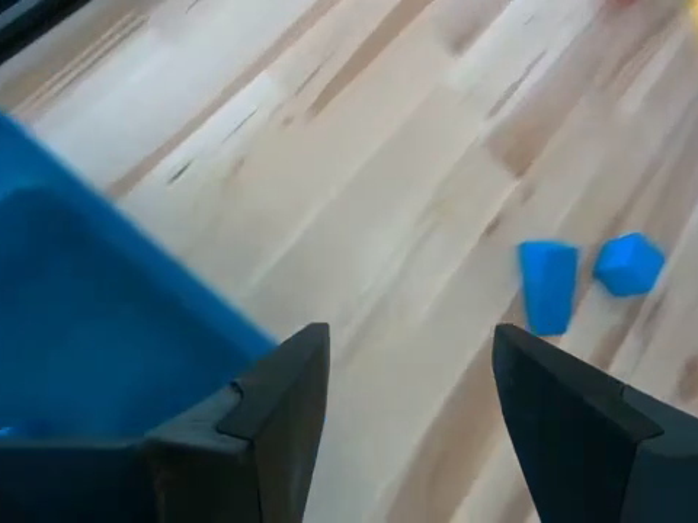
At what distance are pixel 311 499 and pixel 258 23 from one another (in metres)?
0.30

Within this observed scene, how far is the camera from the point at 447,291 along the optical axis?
30.6 centimetres

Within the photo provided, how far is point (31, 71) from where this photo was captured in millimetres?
275

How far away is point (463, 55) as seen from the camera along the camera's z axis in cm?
34.4

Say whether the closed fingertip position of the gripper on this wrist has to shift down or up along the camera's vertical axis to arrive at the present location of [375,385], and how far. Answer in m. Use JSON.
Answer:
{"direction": "down", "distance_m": 0.056}

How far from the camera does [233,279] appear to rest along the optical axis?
0.28 m

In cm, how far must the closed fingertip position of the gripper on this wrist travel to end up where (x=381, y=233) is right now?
19.8

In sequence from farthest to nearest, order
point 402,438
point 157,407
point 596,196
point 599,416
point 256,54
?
1. point 596,196
2. point 256,54
3. point 402,438
4. point 157,407
5. point 599,416

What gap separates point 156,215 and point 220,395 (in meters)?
0.23

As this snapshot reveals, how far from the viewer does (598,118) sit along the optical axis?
0.36 metres

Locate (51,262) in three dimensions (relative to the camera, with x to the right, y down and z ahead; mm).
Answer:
(-157, 0, 258)

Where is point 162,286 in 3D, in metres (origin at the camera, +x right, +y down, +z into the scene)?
(-0.103, 0.014, 0.267)

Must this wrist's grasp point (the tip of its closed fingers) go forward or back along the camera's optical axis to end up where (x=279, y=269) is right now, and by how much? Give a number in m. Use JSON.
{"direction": "forward", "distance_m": 0.176}

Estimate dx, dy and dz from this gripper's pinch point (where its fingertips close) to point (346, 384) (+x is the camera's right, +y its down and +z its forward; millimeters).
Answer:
(-18, 53, 173)

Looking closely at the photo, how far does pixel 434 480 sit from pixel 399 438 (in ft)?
0.11

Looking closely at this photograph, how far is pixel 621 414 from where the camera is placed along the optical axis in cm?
6.4

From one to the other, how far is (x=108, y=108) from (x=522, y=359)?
0.28 metres

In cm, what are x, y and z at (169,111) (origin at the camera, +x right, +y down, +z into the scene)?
(-10.7, -9.0, 28.8)

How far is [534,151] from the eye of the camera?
0.34 metres

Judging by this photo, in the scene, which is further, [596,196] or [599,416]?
[596,196]

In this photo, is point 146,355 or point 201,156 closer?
point 146,355

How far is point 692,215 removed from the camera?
0.37 meters

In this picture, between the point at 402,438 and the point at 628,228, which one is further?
the point at 628,228

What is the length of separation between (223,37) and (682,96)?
1.242 ft

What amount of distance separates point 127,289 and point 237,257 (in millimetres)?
61

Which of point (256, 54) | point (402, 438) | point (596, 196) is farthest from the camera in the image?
point (596, 196)

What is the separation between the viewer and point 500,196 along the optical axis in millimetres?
328
